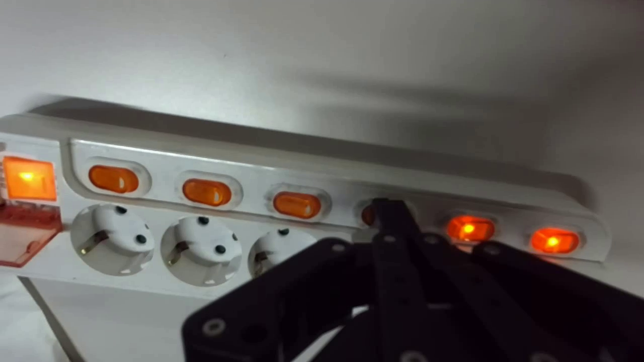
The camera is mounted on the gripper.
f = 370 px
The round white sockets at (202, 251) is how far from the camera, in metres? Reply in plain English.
0.199 meters or so.
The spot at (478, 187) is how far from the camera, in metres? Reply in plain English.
0.187 meters or so.
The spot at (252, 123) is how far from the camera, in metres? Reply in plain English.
0.194 meters or so.
